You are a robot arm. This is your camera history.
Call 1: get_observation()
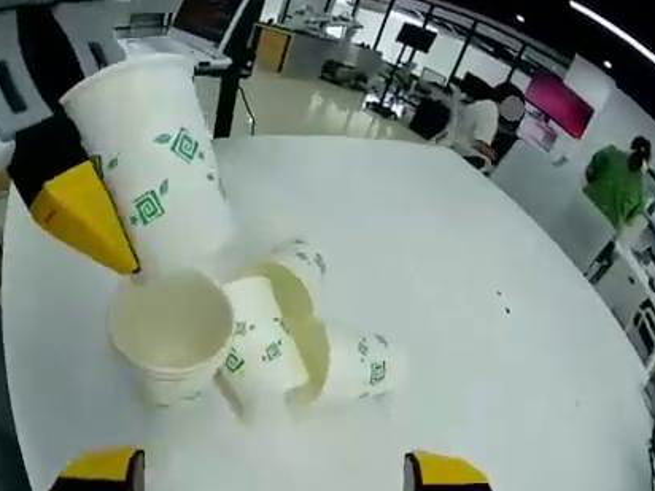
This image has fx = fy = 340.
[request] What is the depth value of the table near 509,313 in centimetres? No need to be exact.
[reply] 46 cm
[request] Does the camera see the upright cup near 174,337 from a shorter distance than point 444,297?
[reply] yep
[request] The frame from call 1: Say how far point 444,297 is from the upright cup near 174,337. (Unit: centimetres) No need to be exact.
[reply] 35 cm
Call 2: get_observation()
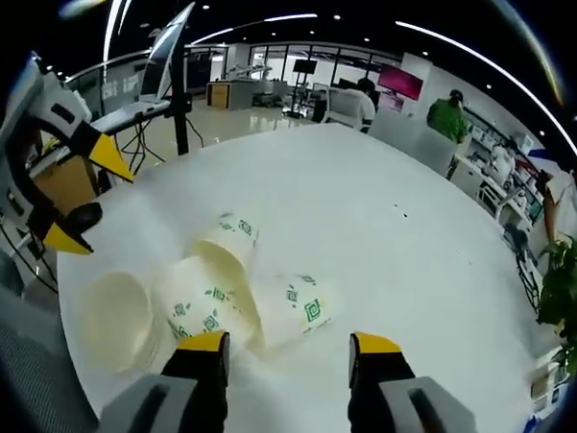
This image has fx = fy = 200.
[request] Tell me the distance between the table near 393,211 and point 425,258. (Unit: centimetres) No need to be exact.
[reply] 13 cm
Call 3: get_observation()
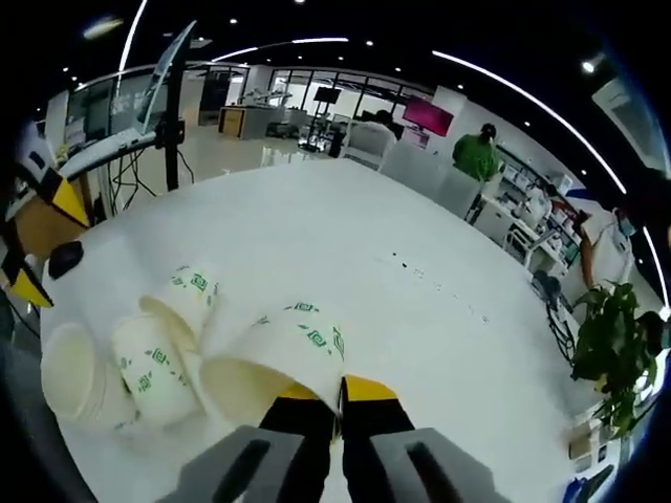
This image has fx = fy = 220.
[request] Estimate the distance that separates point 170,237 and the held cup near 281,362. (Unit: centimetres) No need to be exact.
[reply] 35 cm
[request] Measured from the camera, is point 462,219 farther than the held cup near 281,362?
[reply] yep
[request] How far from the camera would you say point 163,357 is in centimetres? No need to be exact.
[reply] 12 cm
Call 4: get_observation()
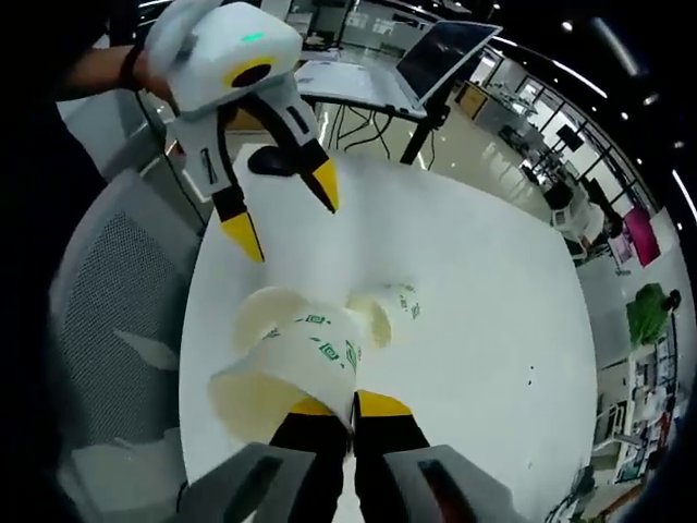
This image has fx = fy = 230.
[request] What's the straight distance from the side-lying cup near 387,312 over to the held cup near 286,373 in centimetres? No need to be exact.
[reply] 18 cm
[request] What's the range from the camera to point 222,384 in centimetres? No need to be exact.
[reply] 8 cm
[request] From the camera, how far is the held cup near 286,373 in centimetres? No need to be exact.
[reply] 7 cm
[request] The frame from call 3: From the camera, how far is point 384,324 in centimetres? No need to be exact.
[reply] 29 cm
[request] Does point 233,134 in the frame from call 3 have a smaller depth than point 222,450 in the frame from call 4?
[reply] nope
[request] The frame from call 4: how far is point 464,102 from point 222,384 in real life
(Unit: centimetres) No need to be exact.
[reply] 514 cm
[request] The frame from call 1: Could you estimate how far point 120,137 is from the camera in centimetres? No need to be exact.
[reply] 10 cm
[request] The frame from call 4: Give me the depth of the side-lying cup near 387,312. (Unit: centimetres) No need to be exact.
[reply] 24 cm
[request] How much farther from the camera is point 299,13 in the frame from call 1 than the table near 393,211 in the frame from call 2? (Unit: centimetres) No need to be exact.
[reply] 375 cm
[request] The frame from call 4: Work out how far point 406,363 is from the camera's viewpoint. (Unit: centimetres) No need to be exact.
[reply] 29 cm
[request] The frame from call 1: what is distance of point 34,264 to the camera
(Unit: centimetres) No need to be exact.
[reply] 24 cm
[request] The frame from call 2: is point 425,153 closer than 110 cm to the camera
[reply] yep
